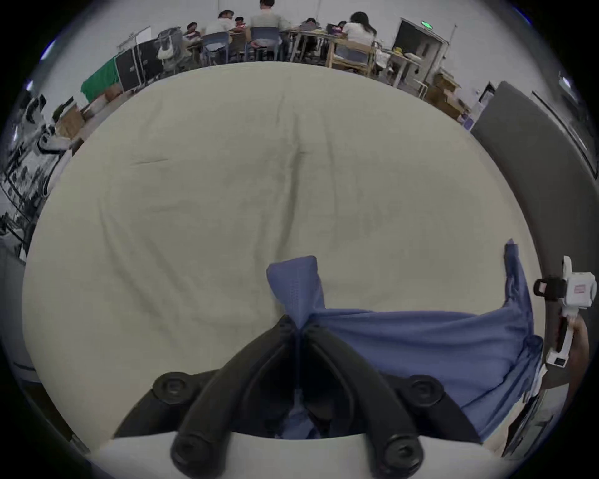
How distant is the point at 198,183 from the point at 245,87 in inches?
14.34

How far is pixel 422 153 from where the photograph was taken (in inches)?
10.94

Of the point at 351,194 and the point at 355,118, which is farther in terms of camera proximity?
the point at 355,118

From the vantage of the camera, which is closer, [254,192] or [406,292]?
[406,292]

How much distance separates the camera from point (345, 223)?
0.179 metres

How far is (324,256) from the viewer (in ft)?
0.529

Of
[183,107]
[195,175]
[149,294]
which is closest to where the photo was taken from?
[149,294]

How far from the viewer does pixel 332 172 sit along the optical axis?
20.9 cm

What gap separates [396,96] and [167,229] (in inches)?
31.96

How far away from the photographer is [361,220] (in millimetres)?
183

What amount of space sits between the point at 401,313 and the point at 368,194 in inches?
5.50

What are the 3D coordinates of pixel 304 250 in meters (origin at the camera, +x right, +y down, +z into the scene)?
(0.004, 0.010, 0.161)

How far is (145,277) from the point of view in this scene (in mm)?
130

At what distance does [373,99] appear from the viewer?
39.1 cm

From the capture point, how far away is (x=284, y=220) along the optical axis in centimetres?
17.2

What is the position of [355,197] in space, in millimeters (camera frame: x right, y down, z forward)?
(65, -50, 196)

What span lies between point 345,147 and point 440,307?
250 millimetres

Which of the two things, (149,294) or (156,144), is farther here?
(156,144)

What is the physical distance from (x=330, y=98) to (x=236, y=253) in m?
0.413

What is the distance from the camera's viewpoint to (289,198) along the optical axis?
0.185 metres

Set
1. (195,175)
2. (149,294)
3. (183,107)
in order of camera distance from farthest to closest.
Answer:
(183,107)
(195,175)
(149,294)

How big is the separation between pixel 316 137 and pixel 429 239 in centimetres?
21.4

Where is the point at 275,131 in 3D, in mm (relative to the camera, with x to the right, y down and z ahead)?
(-37, -168, 238)
